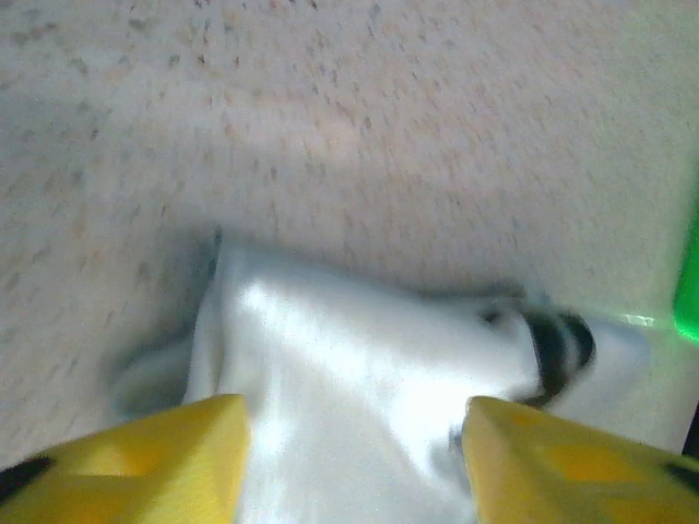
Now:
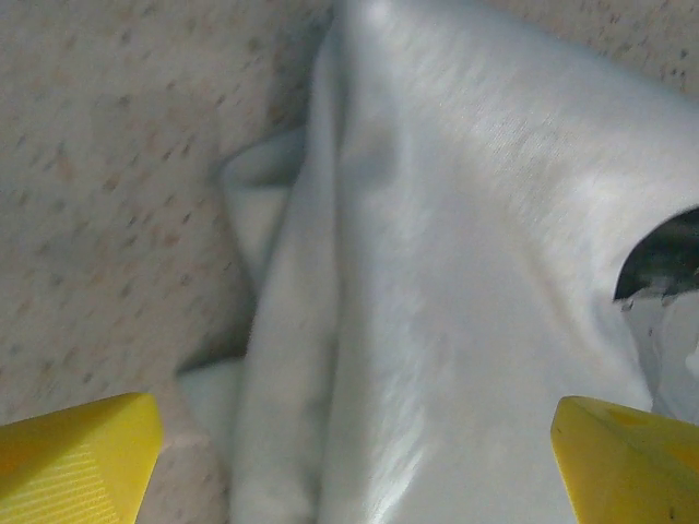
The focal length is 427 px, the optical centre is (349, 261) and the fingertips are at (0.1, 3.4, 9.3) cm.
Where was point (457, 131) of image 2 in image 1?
[316, 368]
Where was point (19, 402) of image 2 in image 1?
out of view
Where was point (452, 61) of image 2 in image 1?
[313, 326]
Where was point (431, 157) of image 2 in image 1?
[295, 389]
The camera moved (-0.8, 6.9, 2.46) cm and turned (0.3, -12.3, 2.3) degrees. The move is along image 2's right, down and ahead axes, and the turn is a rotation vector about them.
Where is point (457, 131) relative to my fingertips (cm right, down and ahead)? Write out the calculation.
Match in image 1: (316, 368)
Lens distortion: small
With the camera's turn undone = (316, 368) rotated by (-0.3, 12.3, -2.3) degrees = (413, 371)
Disparity in y = 371 - 131 = 240 px
Pixels from centre = 371 - 261 = 110 px
Depth = (focal length * move down - pixels from centre * move ahead) / disparity = (427 * 6.9 - 110 * 2.46) / 240 = (2946.3 - 270.6) / 240 = 2675.7 / 240 = 11.1 cm
Right of the camera = (x - centre x) * depth / focal length = (457 - 349) * 11.1 / 427 = 2.8 cm
Down from the camera = (y - centre y) * depth / focal length = (131 - 261) * 11.1 / 427 = -3.4 cm
Offset = (right, down, depth) - fingertips = (2.8, -3.4, 11.1) - (0.1, 3.4, 9.3) = (2.7, -6.8, 1.8) cm
Between the fingers? no
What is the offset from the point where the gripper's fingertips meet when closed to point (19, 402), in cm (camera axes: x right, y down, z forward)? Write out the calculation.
Match in image 1: out of view, so can't triangulate
Depth by eye: about 12.2 cm
Right of the camera: about -9.6 cm
Down from the camera: about 4.1 cm
Offset = (right, down, depth) - fingertips = (-9.6, 4.1, 12.2) - (0.1, 3.4, 9.3) = (-9.7, 0.7, 2.9) cm
Between the fingers? no
